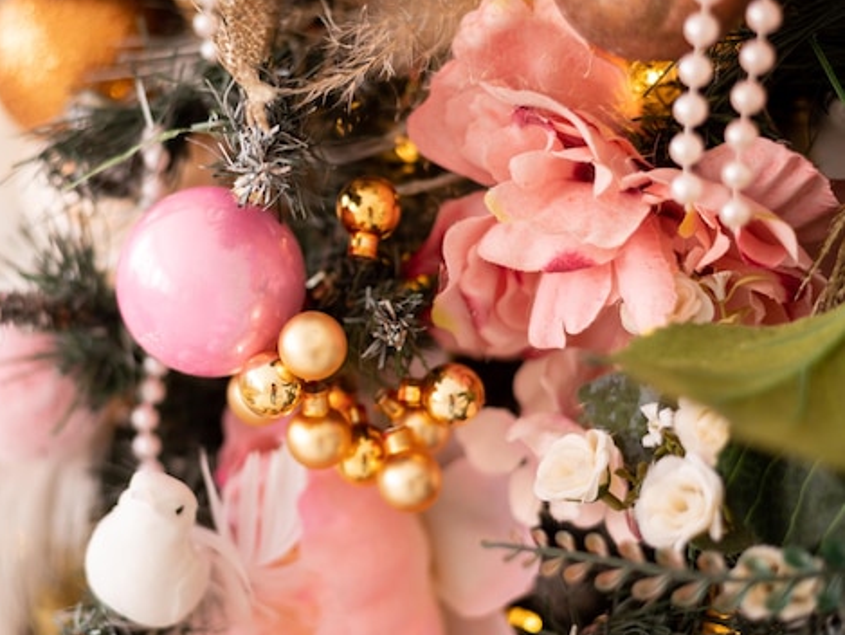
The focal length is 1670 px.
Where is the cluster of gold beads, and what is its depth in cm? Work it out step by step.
Pixel: (348, 419)
Endpoints: (242, 368), (442, 446)
Size in pixels = √((442 − 242)² + (446 − 368)²) = 215 px
Real size ≈ 6.7 cm
Depth = focal length × real size ÷ size in pixels = 1670 × 6.7 ÷ 215 = 52.0 cm
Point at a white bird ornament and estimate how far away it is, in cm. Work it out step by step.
Pixel: (150, 552)
Endpoints: (146, 626), (152, 469)
Size in pixels = √((152 − 146)² + (626 − 469)²) = 157 px
Real size ≈ 4.8 cm
Depth = focal length × real size ÷ size in pixels = 1670 × 4.8 ÷ 157 = 51.1 cm
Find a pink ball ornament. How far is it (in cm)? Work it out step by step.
Pixel: (208, 282)
Endpoints: (125, 325), (294, 237)
Size in pixels = √((294 − 125)² + (325 − 237)²) = 191 px
Real size ≈ 5.7 cm
Depth = focal length × real size ÷ size in pixels = 1670 × 5.7 ÷ 191 = 49.8 cm
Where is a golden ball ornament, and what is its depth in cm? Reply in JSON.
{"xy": [58, 46], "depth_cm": 56.6}
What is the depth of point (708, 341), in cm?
41.9
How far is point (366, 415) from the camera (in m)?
0.538
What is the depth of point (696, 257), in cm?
47.3
